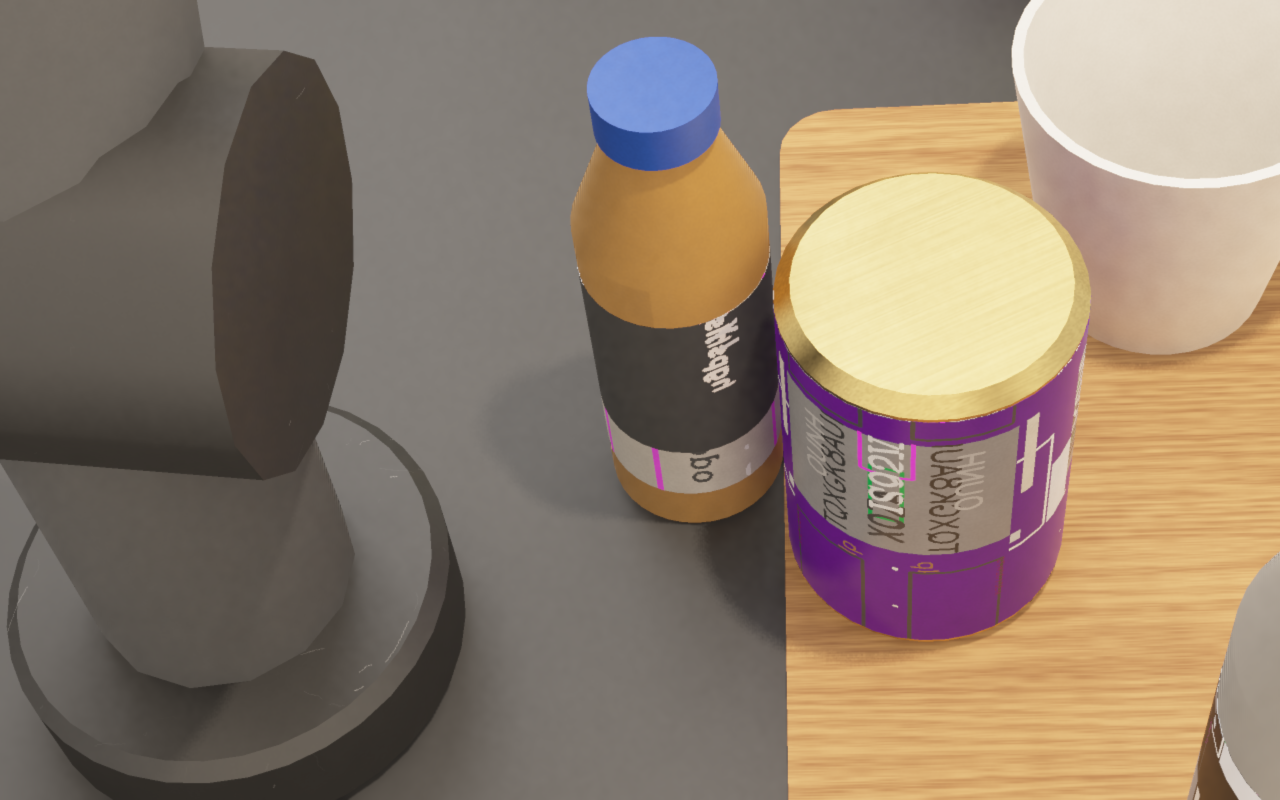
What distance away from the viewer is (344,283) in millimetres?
490

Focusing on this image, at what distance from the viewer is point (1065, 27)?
1.961ft

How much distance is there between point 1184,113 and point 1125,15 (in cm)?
4.1

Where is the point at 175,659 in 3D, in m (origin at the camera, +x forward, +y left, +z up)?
(0.534, 0.115, -0.064)

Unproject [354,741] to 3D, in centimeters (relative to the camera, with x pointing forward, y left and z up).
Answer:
(54.5, 7.2, -8.6)

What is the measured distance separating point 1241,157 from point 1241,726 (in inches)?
10.26

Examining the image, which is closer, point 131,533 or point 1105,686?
point 131,533

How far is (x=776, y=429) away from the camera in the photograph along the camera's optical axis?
592mm

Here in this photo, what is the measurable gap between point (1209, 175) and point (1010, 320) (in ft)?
0.572

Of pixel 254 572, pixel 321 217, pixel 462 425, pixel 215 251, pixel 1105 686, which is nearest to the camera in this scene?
pixel 215 251

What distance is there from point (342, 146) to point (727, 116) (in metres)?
0.232

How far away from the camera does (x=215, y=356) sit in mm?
413

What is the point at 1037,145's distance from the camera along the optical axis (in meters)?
0.569

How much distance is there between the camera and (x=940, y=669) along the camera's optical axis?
22.35 inches

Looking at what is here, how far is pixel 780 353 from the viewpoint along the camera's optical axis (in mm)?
512

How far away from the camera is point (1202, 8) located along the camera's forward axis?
603 millimetres

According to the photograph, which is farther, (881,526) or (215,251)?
(881,526)
